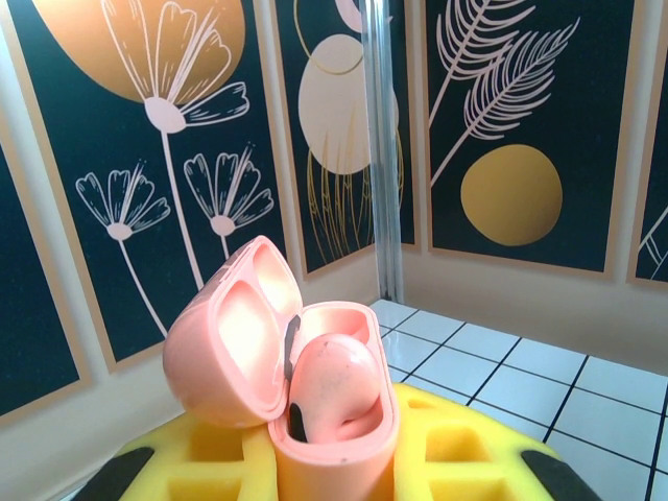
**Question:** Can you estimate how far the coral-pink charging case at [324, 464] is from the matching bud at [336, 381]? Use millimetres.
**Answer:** 13 millimetres

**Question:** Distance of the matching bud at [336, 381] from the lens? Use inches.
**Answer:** 2.7 inches

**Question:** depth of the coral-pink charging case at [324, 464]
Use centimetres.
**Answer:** 6.1 centimetres

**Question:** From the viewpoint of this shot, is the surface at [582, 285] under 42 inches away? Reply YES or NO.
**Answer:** YES

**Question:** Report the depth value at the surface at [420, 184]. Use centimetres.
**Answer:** 83.9 centimetres

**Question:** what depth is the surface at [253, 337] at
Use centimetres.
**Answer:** 7.5 centimetres

